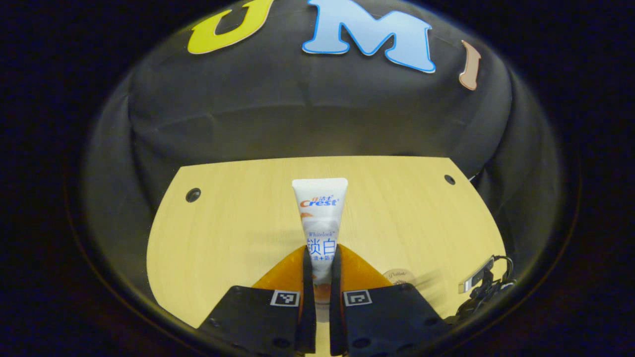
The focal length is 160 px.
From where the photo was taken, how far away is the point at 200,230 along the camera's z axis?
1.021 feet

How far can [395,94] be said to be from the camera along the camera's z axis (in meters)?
0.399

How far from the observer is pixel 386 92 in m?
0.397

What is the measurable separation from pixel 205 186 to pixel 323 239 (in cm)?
50.3

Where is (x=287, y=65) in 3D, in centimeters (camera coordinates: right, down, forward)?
(-8.8, -37.6, 33.1)

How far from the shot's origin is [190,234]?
295mm

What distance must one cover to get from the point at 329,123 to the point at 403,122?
0.909ft

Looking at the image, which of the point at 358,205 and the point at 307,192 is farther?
the point at 358,205

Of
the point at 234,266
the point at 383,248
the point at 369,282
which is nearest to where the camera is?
the point at 369,282

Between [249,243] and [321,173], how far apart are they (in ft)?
1.050

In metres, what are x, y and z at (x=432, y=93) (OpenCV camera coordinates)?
(0.420, -0.362, 0.370)

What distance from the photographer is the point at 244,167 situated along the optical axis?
516 mm

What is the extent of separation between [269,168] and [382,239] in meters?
0.424

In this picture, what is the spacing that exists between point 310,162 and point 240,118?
299mm

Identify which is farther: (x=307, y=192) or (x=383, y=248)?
(x=383, y=248)

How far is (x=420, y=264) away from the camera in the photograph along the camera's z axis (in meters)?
0.270

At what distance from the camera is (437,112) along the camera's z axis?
0.431 m

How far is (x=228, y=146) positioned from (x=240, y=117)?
0.450 feet

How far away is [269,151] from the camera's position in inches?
21.32

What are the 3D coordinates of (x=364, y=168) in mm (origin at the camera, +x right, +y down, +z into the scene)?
(164, -48, 532)

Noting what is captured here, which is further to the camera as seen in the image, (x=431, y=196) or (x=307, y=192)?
(x=431, y=196)

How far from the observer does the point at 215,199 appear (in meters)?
0.398

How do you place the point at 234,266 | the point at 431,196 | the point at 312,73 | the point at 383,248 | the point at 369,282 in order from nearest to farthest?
the point at 369,282 < the point at 234,266 < the point at 383,248 < the point at 312,73 < the point at 431,196
